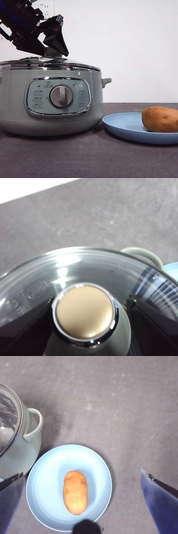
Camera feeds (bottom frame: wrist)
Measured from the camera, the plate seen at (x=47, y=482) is 411 millimetres away.
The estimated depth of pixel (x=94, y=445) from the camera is 452 millimetres.
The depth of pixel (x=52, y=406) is 513 millimetres.
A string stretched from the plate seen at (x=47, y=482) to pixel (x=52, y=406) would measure 236 millimetres.
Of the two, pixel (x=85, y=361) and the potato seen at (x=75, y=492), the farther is pixel (x=85, y=361).
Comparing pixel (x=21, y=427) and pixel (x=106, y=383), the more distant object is pixel (x=106, y=383).
